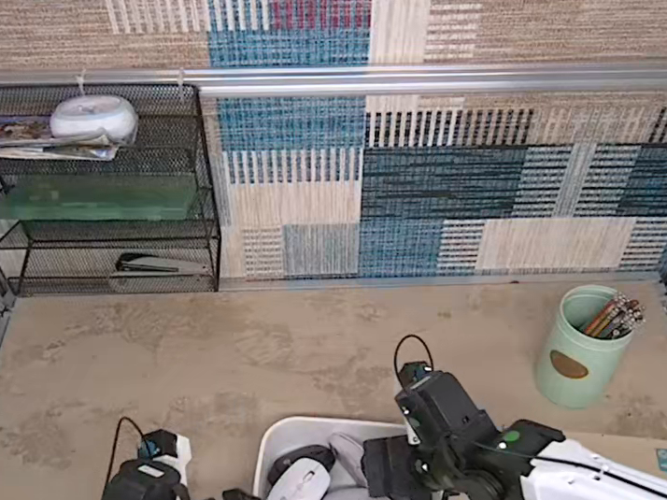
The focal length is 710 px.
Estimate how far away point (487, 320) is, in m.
1.196
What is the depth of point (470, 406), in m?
0.689
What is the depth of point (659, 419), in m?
1.054
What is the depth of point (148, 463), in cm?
66.9
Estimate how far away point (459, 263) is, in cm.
125.1
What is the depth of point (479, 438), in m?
0.684
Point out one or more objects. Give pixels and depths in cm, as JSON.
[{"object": "black stapler bottom shelf", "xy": [153, 262], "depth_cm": 111.6}, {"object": "black wire shelf rack", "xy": [51, 235], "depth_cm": 117.1}, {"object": "bundle of pencils", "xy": [619, 316], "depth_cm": 94.1}]
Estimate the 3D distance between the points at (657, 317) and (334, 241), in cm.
55.7
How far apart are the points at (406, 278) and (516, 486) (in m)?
0.702
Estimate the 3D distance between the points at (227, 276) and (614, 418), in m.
0.672
